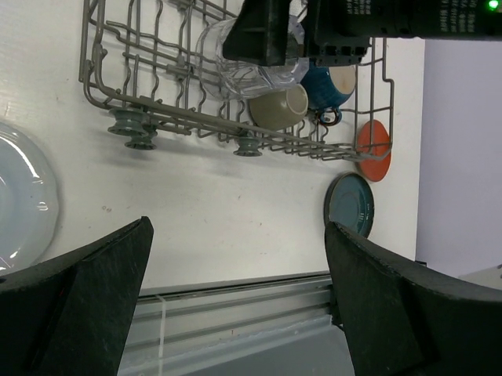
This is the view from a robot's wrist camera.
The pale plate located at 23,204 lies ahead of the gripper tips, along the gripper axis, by 6.8 cm.
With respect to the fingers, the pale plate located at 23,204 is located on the left.
